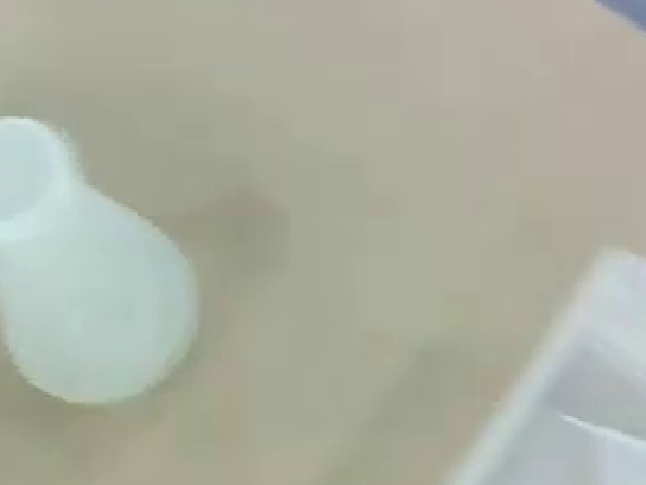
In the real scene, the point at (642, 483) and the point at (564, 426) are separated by 0.05 metres, point to point.
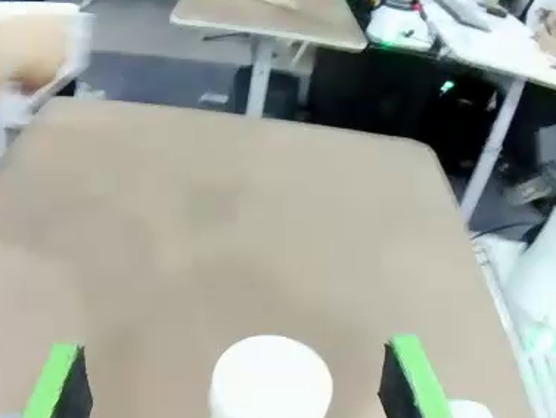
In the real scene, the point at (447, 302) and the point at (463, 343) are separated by 0.06 metres, point to point.
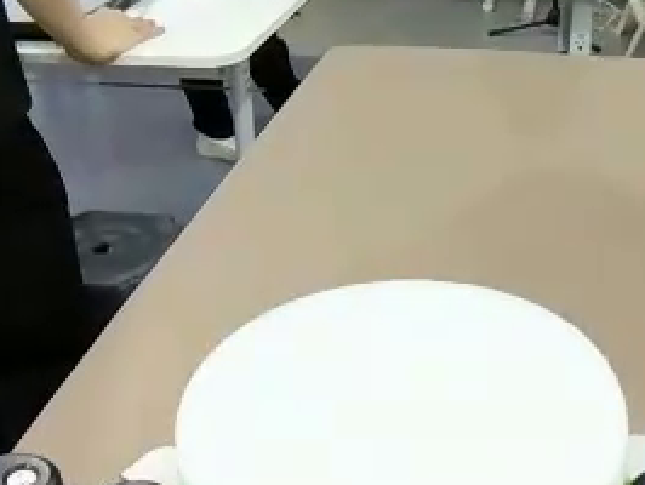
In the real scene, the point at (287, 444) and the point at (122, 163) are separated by 2.96 metres, point to point.
